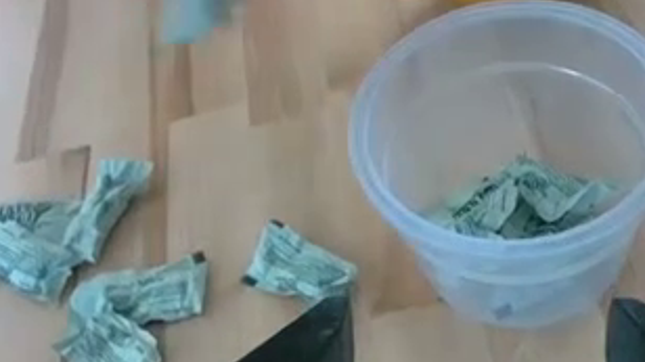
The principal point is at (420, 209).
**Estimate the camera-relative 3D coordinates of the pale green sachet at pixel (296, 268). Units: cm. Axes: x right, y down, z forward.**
-5.2, 2.5, 28.5

